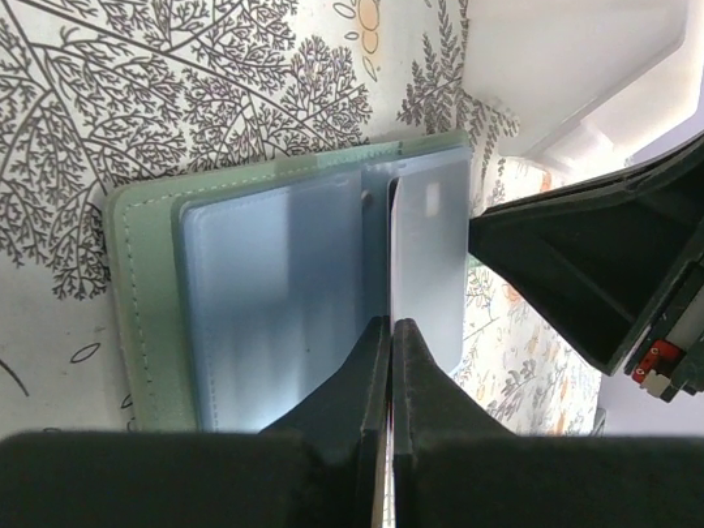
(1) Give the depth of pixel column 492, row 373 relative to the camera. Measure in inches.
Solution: Its depth is about 12.2 inches.
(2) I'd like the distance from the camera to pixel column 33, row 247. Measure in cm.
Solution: About 9.8 centimetres.
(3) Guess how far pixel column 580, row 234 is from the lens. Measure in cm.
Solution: That's 18.6 centimetres.
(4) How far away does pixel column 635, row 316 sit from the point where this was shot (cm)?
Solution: The camera is 17.5 centimetres from pixel column 635, row 316.
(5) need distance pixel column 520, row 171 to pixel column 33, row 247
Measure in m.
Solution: Close to 0.248 metres.
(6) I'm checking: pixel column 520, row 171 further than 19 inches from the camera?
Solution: no
